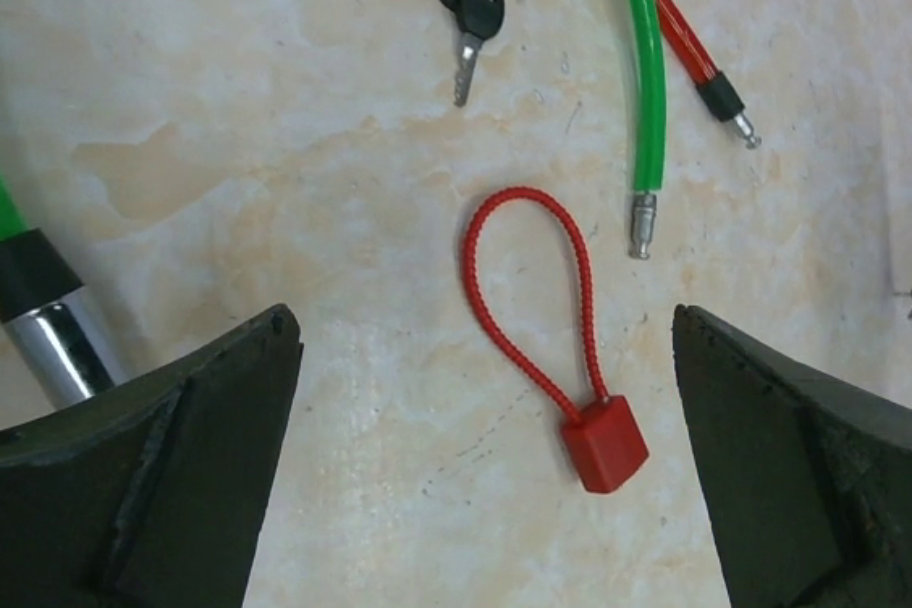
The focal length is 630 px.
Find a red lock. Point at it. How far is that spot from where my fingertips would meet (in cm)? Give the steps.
Where the fingertips would meet: pixel (487, 323), depth ≈ 14.9 cm
Red lock: pixel (607, 447), depth ≈ 27.0 cm
Ahead = object depth - fingertip depth = 27.0 - 14.9 = 12.1 cm
Right of the fingertips ≈ 5.2 cm
Down from the fingertips ≈ 6.9 cm
Distance = √(ahead² + right² + down²) = √(12.1² + 5.2² + 6.9²) = 14.9 cm
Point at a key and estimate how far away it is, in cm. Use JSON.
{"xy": [481, 5], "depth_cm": 26.4}
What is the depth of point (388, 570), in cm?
23.2
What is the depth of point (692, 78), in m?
0.35
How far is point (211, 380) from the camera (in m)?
0.10
